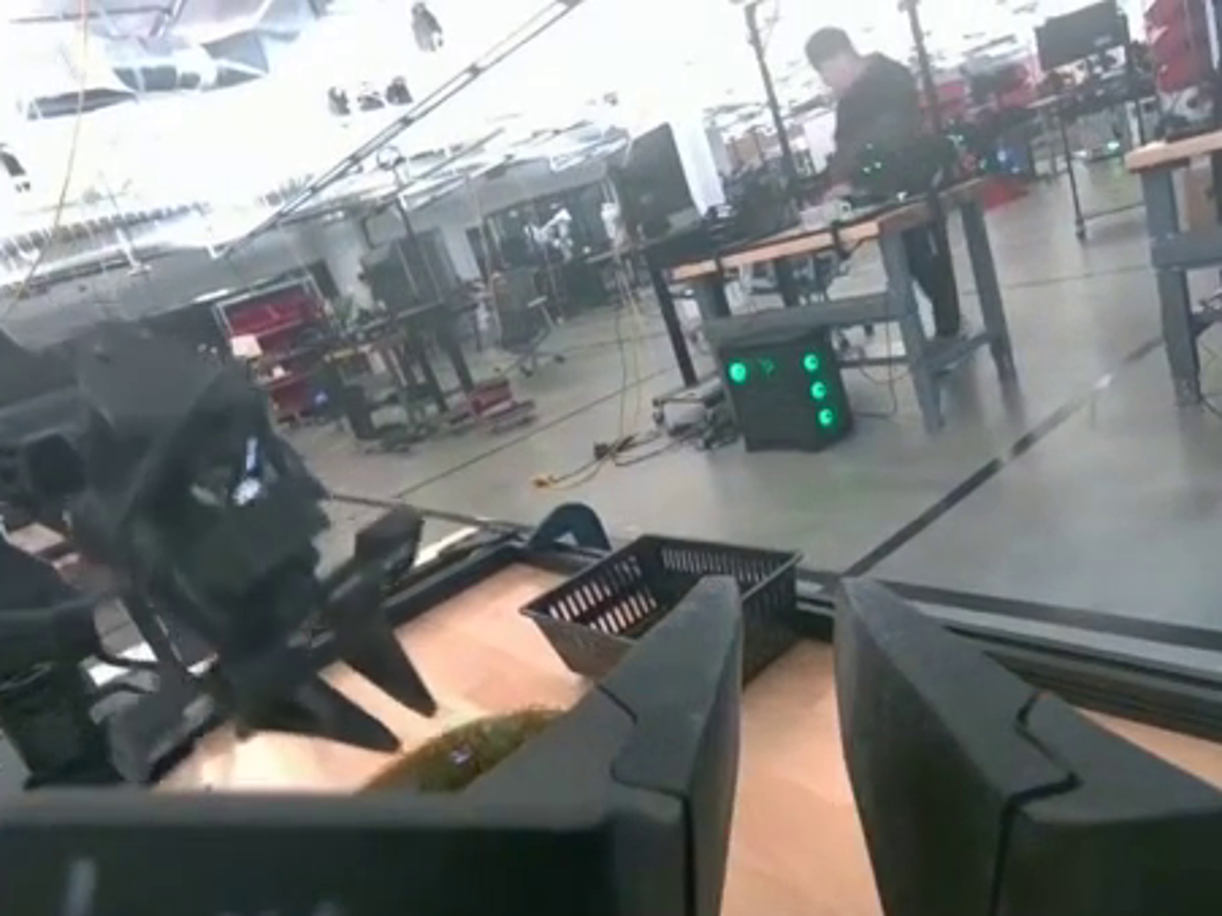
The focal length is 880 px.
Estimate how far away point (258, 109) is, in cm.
448.3
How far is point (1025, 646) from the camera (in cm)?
41.4
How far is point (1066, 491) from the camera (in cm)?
269.1
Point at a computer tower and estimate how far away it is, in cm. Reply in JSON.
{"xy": [776, 356], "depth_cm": 382.4}
